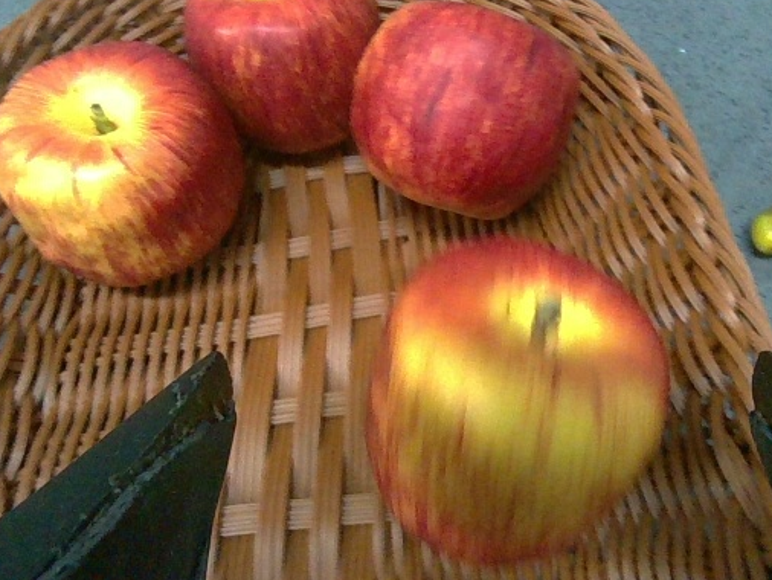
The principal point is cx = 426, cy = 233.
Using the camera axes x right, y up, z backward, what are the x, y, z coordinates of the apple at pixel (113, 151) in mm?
(-85, 22, -164)
